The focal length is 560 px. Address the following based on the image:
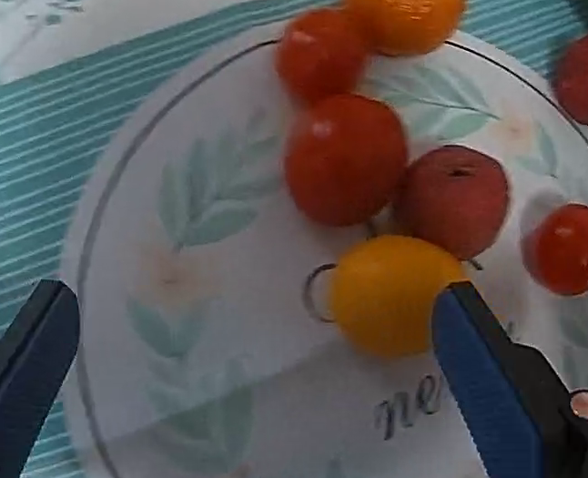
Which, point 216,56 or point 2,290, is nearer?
point 2,290

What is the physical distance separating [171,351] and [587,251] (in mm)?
124

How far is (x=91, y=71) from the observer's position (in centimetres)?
16.2

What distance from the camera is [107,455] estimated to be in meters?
0.138

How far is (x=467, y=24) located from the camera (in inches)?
7.64

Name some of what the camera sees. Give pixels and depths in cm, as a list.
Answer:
- yellow fruit [389, 294]: 13.6 cm
- dark red fruit [454, 199]: 14.4 cm
- small tomato [567, 247]: 15.5 cm

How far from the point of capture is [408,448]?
15.3 cm

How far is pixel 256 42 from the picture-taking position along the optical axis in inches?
6.90

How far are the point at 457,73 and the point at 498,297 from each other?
0.260 ft

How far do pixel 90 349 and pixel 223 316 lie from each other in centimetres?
3.8

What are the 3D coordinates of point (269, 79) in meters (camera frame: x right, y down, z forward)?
(-0.007, -0.050, 0.173)

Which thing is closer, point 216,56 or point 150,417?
point 150,417

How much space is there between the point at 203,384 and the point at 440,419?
6.9 centimetres

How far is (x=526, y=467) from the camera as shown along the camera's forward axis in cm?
7.5

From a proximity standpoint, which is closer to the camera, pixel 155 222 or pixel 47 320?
pixel 47 320

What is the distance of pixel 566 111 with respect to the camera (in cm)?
19.3

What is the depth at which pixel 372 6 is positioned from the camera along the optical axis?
158 mm

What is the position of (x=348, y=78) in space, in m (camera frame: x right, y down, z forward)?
(0.016, -0.047, 0.159)
